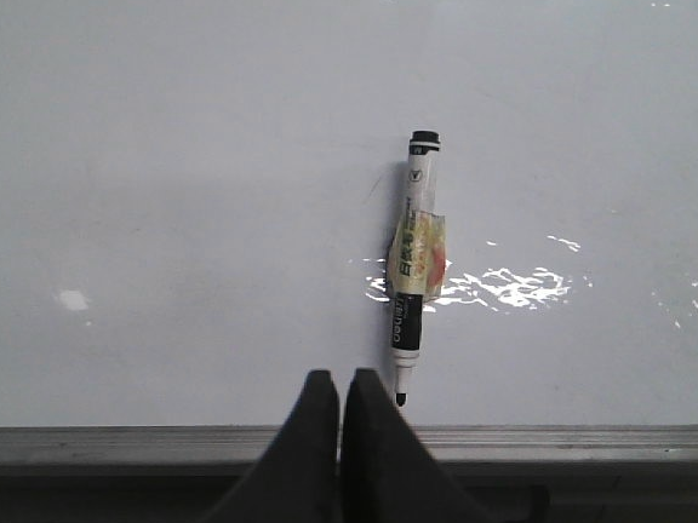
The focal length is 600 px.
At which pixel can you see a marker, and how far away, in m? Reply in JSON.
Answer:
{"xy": [412, 268], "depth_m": 0.288}

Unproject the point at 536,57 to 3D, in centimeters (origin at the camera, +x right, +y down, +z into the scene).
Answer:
(9.7, -10.6, 31.2)

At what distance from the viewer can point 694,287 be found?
1.049 feet

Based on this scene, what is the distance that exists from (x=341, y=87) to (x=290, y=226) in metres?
0.078

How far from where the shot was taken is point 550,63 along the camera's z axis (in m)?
0.312

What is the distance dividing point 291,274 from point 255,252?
0.073 ft

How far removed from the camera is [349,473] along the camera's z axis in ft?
0.317

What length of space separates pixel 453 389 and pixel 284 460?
0.820 feet

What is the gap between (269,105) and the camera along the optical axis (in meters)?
0.309

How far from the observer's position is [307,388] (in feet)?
0.340

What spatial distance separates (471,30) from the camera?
1.017ft

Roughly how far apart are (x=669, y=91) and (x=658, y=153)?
0.032 m

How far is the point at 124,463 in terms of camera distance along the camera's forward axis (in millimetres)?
311

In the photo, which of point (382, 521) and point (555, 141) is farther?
point (555, 141)

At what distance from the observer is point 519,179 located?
0.315 meters

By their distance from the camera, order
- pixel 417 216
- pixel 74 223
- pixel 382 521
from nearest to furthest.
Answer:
pixel 382 521
pixel 417 216
pixel 74 223

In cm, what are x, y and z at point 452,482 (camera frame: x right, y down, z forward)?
(1.3, 2.8, 7.8)

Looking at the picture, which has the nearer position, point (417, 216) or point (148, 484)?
point (417, 216)
